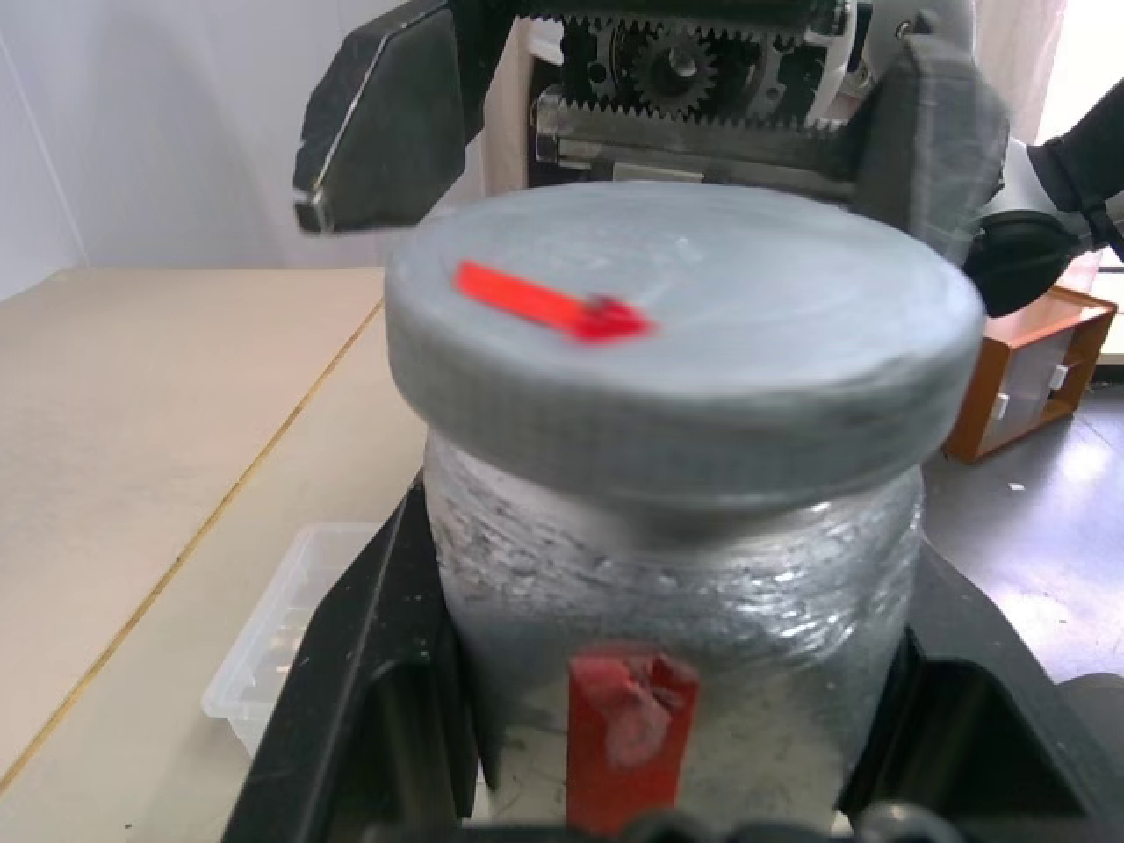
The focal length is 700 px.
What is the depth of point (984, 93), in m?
0.081
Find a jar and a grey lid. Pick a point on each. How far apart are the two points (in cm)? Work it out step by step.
Jar: pixel (712, 557), depth: about 5.3 cm
Grey lid: pixel (814, 413), depth: about 5.2 cm
Offset across the image: about 1.3 cm
Depth offset = 5.3 - 5.2 = 0.1 cm
Straight-line distance = sqrt(offset across the image^2 + depth offset^2) = sqrt(1.3^2 + 0.1^2) = 1.3 cm
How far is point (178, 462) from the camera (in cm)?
42.9
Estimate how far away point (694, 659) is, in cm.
5.5
